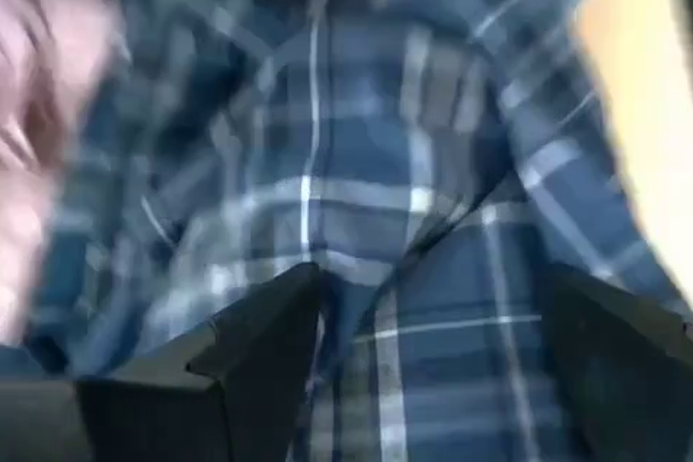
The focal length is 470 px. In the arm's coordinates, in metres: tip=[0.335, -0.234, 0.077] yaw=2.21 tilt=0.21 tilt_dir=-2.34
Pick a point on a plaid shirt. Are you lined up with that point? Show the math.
Plaid shirt: at (405, 172)
Spot straight below the gripper: (437, 286)
Offset right in the picture ≈ -0.007 m
Offset up in the picture ≈ 0.026 m
Picture right, in the arm's axes = (cos(yaw), sin(yaw)) = (cos(2.21), sin(2.21)) = (-0.597, 0.803)
Picture up, in the arm's axes = (-sin(yaw), cos(yaw)) = (-0.803, -0.597)
Move = offset right × picture right + offset up × picture up = -0.007 × (-0.597, 0.803) + 0.026 × (-0.803, -0.597) = (-0.017, -0.021) m
Target = tip + move = (0.335, -0.234) + (-0.017, -0.021) = (0.318, -0.255) m
Length of the move = √((-0.017)² + (-0.021)²) = 0.027 m
Lined up (within 0.02 m)? 0.027 ≥ 0.02, so no
